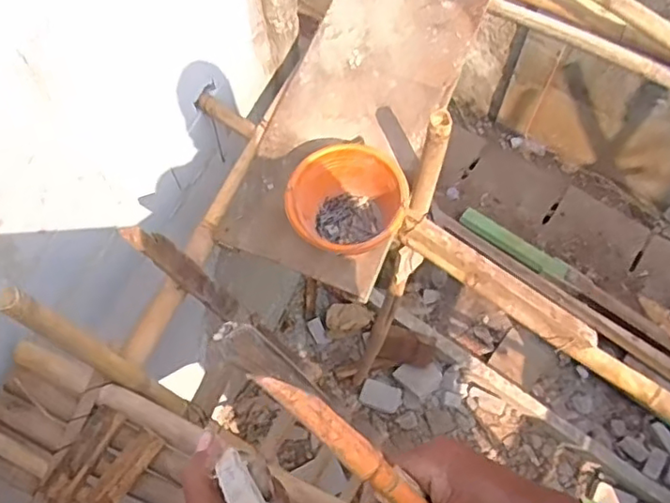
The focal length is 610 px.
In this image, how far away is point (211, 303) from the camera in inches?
61.30

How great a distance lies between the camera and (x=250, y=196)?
157.9cm

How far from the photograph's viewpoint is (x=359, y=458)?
33.6cm

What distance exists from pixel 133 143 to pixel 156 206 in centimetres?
25.7

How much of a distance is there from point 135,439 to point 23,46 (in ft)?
2.660

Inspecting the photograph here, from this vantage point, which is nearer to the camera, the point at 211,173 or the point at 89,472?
the point at 89,472

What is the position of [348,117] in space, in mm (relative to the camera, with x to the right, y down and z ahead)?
(37, -362, 1659)

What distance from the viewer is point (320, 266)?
150.5 cm

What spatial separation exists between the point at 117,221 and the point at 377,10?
96.4 centimetres

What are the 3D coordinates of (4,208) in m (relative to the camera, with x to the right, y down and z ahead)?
(-0.677, -0.087, 1.253)

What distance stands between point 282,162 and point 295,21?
30.47 inches

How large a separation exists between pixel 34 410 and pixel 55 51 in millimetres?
769

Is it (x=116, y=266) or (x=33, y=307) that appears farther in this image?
(x=116, y=266)

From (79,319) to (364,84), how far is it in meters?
0.992

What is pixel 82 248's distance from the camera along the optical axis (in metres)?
1.601

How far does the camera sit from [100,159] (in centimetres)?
150.1

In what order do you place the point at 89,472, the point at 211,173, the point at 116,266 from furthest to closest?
the point at 211,173 > the point at 116,266 > the point at 89,472

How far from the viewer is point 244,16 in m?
1.880

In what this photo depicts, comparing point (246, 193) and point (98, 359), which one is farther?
point (246, 193)

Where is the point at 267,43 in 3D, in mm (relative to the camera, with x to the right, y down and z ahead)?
(-235, -728, 2145)

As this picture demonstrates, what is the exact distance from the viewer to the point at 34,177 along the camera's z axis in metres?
1.310

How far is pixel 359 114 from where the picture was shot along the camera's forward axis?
1663 mm

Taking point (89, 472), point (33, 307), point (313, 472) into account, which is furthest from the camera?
point (313, 472)
